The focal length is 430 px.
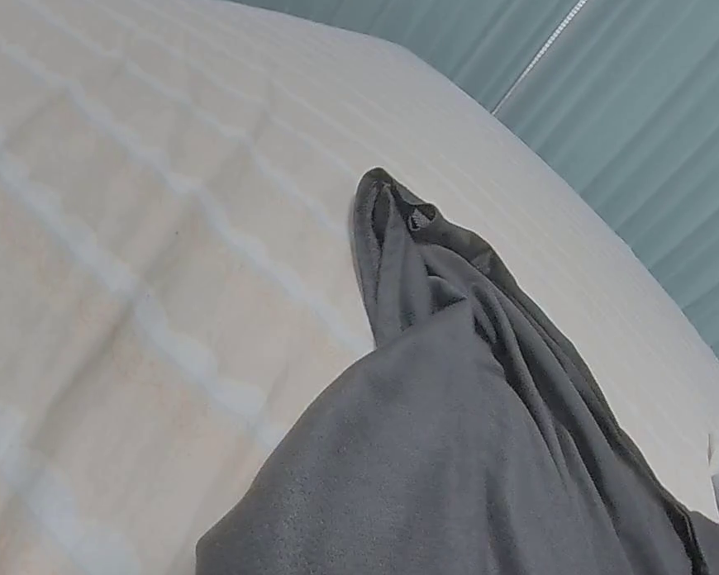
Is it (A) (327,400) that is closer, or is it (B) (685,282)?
(A) (327,400)

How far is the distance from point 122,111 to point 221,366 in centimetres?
20.2

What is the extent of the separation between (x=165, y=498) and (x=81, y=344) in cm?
6.7

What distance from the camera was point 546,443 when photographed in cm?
24.9

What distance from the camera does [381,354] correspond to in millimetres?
209

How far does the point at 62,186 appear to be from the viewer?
184mm

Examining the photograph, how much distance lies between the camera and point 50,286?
0.479 feet

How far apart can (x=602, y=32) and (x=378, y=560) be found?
5.507ft

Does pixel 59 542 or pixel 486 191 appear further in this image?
pixel 486 191

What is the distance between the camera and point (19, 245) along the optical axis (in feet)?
0.49

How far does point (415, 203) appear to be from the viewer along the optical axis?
0.31m

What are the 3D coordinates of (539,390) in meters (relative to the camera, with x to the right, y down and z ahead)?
(0.123, 0.065, 0.277)

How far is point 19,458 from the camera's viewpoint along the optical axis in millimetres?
99

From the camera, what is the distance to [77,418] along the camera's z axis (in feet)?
0.39

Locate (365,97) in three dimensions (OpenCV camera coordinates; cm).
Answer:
(1.2, -25.3, 56.6)

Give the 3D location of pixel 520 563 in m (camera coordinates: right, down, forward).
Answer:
(0.078, 0.122, 0.167)

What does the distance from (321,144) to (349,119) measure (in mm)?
109

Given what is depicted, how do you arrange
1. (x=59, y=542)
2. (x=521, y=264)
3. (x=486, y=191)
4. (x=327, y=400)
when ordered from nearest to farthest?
(x=59, y=542) < (x=327, y=400) < (x=521, y=264) < (x=486, y=191)

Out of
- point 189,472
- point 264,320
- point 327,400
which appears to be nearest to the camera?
point 189,472

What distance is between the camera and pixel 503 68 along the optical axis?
144.3 cm

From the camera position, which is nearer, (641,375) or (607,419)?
(607,419)

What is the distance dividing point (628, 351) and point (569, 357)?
0.904 ft

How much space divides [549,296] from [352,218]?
0.25 m
